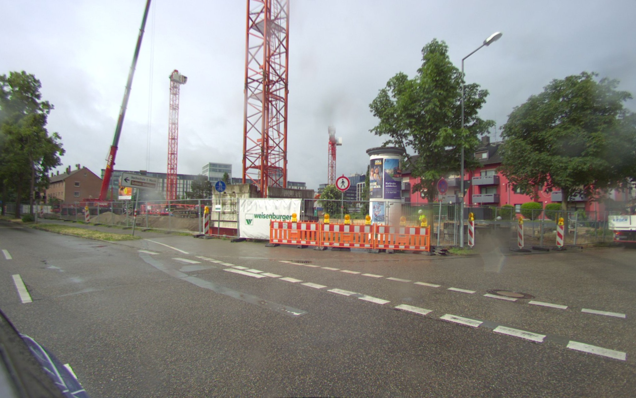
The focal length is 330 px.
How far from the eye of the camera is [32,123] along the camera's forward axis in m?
32.5

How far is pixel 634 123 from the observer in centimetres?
1886

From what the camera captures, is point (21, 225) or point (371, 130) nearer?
point (371, 130)

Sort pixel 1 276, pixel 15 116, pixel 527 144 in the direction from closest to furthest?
pixel 1 276, pixel 527 144, pixel 15 116

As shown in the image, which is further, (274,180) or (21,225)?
(21,225)

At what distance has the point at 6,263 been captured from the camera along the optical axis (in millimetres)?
8738

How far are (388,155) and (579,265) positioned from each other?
7.35 m

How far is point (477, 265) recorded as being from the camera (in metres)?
14.1

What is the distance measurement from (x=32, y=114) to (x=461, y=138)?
1816 inches

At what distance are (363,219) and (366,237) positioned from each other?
3425cm

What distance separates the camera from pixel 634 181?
70.1ft

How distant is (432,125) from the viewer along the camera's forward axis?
13.5 metres

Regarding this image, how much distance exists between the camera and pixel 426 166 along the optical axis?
1464 centimetres

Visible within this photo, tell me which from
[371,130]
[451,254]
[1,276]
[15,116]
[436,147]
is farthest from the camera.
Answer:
[15,116]

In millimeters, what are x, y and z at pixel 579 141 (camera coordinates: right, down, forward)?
(15072, -3102, 18674)

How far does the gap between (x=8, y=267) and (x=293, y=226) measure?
28.4 ft

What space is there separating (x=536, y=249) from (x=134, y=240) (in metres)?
19.9

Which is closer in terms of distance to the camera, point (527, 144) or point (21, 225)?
point (527, 144)

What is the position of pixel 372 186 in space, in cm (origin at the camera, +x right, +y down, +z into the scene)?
(250, -47, 1401)

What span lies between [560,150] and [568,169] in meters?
1.77

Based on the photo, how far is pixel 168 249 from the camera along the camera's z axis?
41.6 ft

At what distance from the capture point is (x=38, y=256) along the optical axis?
10.2m

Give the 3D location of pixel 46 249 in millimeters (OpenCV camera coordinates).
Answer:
(-9624, 1808, 11942)
